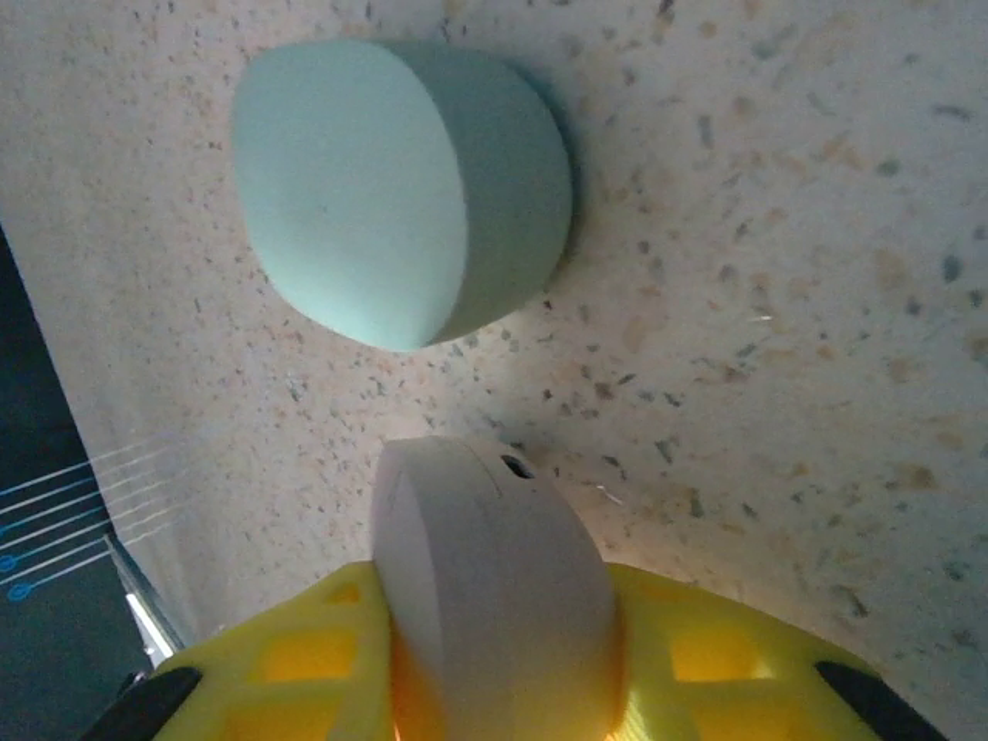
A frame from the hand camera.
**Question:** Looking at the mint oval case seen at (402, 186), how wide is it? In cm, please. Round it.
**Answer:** Close to 4 centimeters.

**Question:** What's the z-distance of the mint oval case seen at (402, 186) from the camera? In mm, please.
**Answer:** I'd estimate 70 millimeters.

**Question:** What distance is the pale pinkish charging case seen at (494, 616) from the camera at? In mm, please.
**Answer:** Looks like 67 millimeters.

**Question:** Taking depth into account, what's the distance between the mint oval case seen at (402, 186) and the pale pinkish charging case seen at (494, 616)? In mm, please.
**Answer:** Approximately 50 millimeters.

